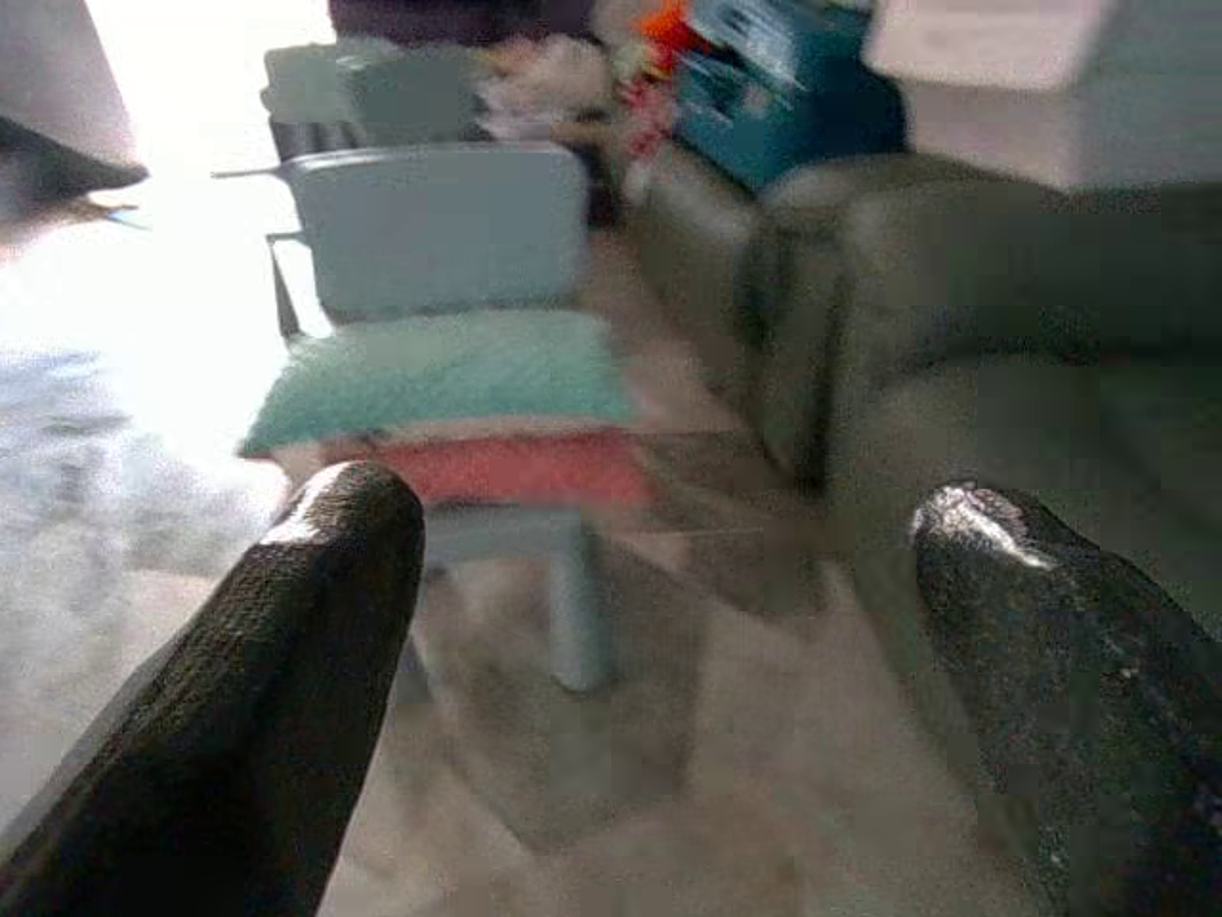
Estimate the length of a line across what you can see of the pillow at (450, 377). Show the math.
True span ≈ 40.7 cm
Edges: (267, 392), (615, 364)
Apparent span = √((615 - 267)² + (392 - 364)²) = 349 px
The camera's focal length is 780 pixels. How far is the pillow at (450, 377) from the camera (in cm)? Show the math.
Depth = focal length · true span / apparent span = 780 · 40.7 / 349 = 91.0 cm
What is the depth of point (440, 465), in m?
0.930
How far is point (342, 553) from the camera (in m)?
0.076
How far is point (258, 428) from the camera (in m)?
0.879
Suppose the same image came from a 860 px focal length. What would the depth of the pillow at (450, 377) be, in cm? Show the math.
Depth = focal length · true span / apparent span = 860 · 40.7 / 349 = 100.3 cm
